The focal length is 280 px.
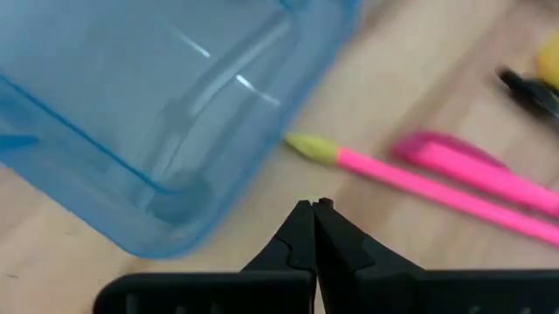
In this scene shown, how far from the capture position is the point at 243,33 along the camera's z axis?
136mm

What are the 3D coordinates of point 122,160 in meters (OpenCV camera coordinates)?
(-0.073, 0.000, 0.130)

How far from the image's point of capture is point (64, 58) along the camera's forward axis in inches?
5.28

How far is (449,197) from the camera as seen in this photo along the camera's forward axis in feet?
0.426

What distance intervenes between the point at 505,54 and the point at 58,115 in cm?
22.1

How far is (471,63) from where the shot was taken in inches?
5.59

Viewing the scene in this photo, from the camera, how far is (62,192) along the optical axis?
12.8 cm

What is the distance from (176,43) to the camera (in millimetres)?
135

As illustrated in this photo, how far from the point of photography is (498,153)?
137 mm

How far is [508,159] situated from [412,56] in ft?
0.226

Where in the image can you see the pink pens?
(436,187)

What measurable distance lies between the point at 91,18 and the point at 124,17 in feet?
0.053

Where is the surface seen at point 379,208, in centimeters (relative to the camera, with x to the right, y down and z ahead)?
(4.6, 2.3, 13.3)

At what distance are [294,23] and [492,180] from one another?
0.390 ft

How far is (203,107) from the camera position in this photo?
5.23 inches
